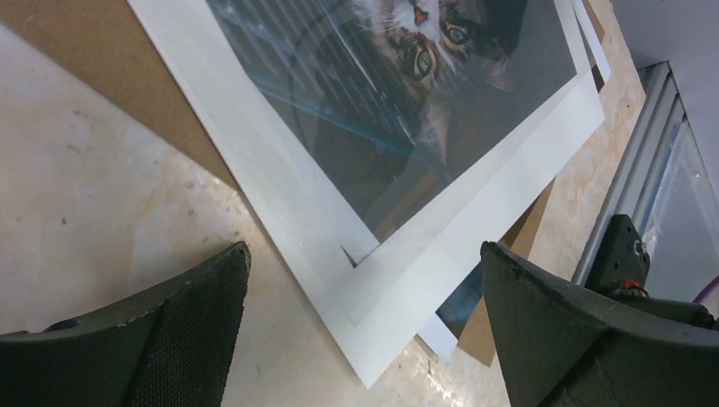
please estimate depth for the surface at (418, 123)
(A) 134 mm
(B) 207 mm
B

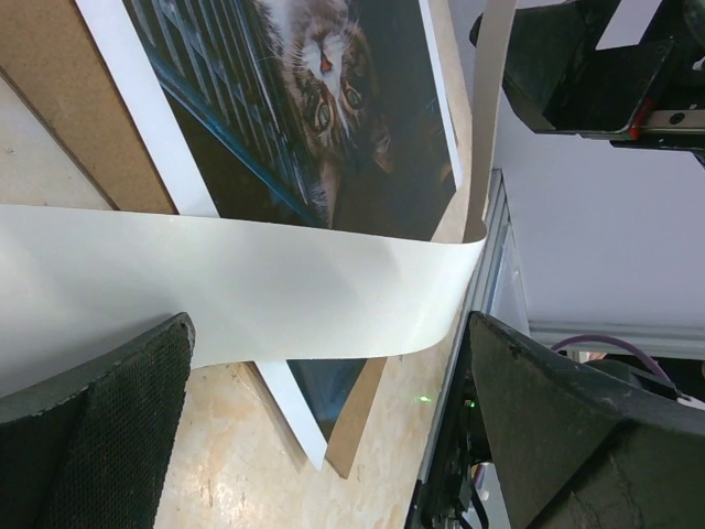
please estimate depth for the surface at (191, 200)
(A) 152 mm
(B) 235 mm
A

